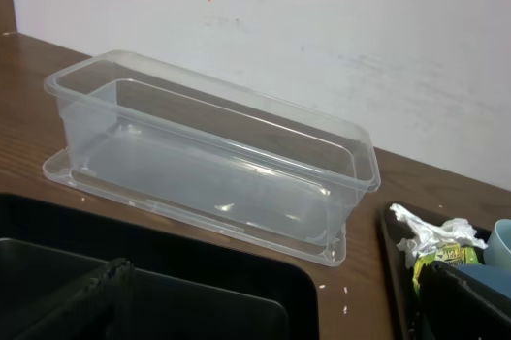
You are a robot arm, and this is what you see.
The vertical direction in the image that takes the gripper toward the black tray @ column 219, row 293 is down.
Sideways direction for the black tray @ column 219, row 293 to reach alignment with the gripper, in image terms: right.
